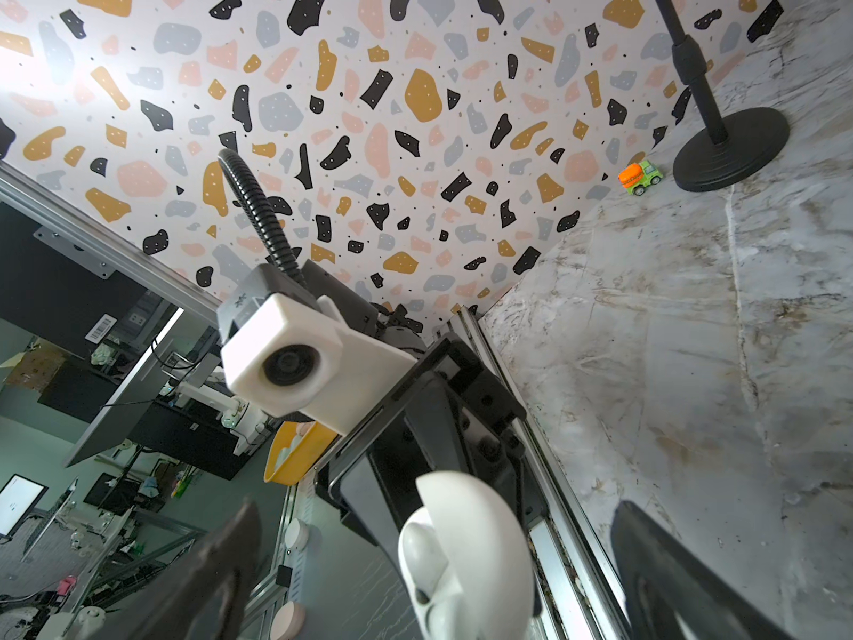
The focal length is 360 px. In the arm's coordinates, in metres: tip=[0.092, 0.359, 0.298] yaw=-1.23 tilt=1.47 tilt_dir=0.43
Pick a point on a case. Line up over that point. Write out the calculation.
Case: pixel (474, 553)
Spot straight below the gripper: (441, 526)
Gap right in the picture ≈ 0.008 m
Gap up in the picture ≈ -0.007 m
Picture right, in the arm's axes = (cos(yaw), sin(yaw)) = (cos(-1.23), sin(-1.23)) = (0.334, -0.942)
Picture up, in the arm's axes = (-sin(yaw), cos(yaw)) = (0.942, 0.334)
Move = gap right × picture right + gap up × picture up = 0.008 × (0.334, -0.942) + (-0.007) × (0.942, 0.334) = (-0.004, -0.010) m
Target = tip + move = (0.092, 0.359) + (-0.004, -0.010) = (0.088, 0.349) m
Length of the move = √((-0.004)² + (-0.010)²) = 0.011 m
Lined up before moving (within 0.02 m)? 0.011 < 0.02, so yes
